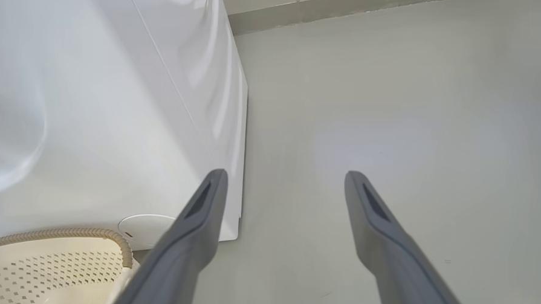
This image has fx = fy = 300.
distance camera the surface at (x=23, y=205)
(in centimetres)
37 centimetres.

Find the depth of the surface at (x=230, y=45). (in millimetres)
567 millimetres.

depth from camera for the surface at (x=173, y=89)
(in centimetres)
30 centimetres.

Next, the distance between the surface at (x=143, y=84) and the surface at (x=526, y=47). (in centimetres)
81 centimetres.

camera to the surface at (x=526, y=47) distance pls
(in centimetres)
62 centimetres.

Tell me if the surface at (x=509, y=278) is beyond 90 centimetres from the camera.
Nope.

